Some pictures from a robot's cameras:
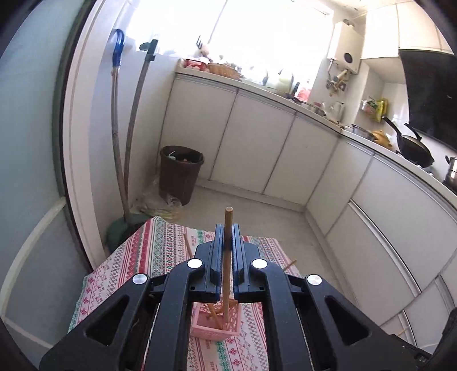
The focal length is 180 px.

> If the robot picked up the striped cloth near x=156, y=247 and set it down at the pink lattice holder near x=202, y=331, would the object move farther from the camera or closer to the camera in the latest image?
closer
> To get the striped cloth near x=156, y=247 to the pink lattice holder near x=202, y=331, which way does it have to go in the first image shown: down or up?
down
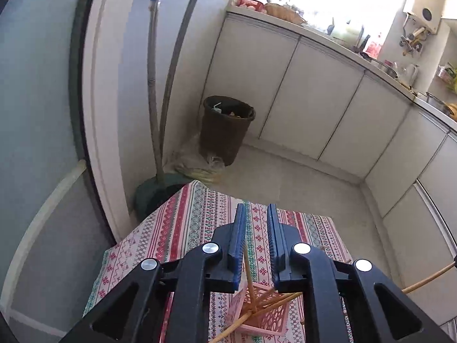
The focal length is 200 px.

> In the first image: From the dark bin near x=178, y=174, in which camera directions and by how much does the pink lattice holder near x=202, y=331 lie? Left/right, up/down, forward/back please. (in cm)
21.9 right, 30.3 down, 68.6 back
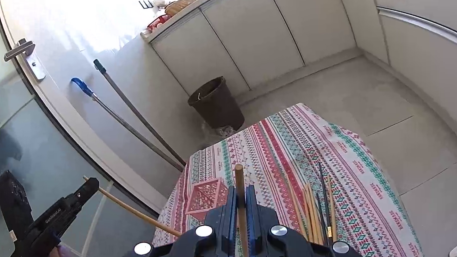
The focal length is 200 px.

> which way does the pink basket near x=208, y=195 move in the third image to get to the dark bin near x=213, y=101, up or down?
up
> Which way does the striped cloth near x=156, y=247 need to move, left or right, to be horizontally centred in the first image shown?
right
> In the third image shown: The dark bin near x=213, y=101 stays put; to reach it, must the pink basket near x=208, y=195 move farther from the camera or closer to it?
farther
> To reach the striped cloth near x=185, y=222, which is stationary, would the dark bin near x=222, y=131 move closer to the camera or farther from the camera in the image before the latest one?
closer
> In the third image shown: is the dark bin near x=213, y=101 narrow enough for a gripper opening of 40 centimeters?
Yes
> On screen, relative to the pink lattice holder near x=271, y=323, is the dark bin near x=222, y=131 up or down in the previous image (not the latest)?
up
